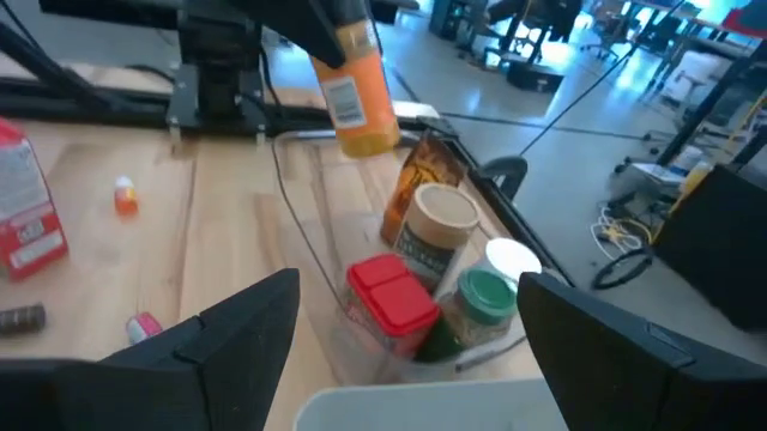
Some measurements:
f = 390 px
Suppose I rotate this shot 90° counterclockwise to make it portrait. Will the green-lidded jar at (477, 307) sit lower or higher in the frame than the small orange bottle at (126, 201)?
Higher
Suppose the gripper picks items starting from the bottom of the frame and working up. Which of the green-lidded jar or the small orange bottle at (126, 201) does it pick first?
The green-lidded jar
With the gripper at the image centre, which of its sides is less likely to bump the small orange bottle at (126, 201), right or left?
Right
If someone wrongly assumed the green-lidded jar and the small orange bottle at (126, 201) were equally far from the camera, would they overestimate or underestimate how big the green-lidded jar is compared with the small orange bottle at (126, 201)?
Overestimate
